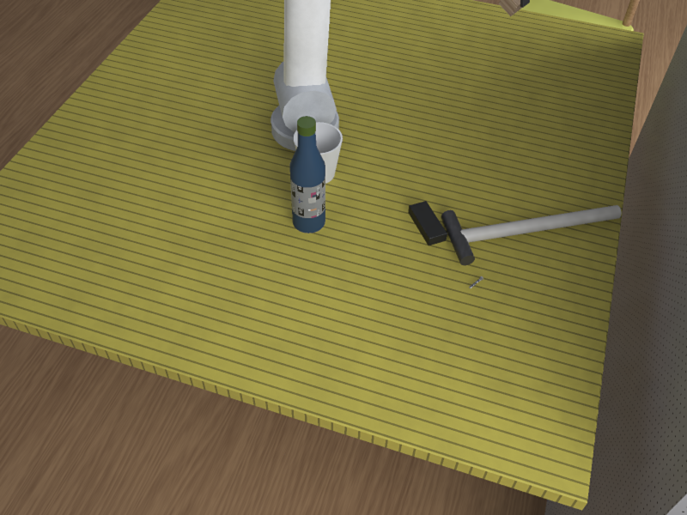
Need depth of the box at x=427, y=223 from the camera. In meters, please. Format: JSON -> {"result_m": 1.3}
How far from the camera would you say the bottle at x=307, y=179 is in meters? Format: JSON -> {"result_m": 1.2}
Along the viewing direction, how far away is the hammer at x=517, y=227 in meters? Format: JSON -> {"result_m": 1.3}
